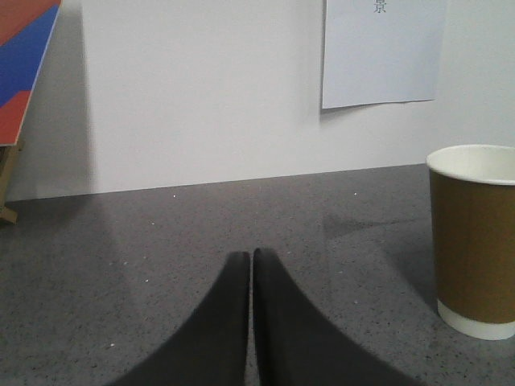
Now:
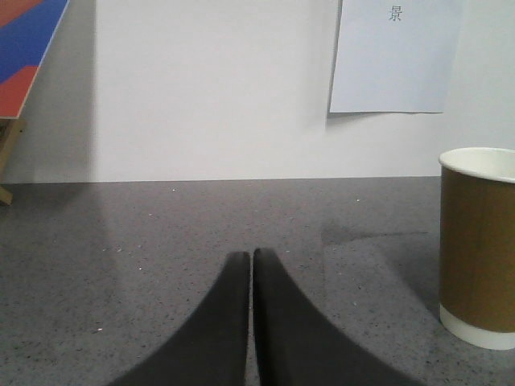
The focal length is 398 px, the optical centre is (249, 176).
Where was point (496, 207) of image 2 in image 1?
[482, 207]
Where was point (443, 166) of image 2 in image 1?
[430, 170]
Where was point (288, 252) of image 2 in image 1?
[289, 253]
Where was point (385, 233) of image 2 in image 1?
[383, 227]
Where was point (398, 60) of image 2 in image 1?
[387, 52]
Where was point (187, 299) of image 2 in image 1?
[194, 309]
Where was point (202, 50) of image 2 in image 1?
[192, 56]
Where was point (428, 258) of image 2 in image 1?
[425, 250]
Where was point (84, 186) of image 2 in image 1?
[87, 199]
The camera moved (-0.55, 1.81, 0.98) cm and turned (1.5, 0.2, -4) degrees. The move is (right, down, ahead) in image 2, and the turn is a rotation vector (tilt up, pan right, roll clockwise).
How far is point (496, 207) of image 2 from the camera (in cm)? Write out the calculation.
Same point in image 1: (482, 207)
Lens distortion: small
With the camera's turn undone = (482, 207) rotated by (-1.5, -0.2, 4) degrees = (478, 234)
Disparity in y = 234 - 207 = 27 px
Pixels from centre = 234 - 176 = 58 px
Depth = (focal length * move down - pixels from centre * move ahead) / disparity = (398 * 1.81 - 58 * 0.98) / 27 = (720.38 - 56.84) / 27 = 663.54 / 27 = 24.6 cm
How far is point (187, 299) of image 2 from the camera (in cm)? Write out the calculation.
Same point in image 1: (194, 309)
Lens distortion: small
With the camera's turn undone = (194, 309) rotated by (-1.5, -0.2, 4) degrees = (182, 316)
Disparity in y = 316 - 299 = 17 px
Pixels from centre = 316 - 176 = 140 px
Depth = (focal length * move down - pixels from centre * move ahead) / disparity = (398 * 1.81 - 140 * 0.98) / 17 = (720.38 - 137.2) / 17 = 583.18 / 17 = 34.3 cm
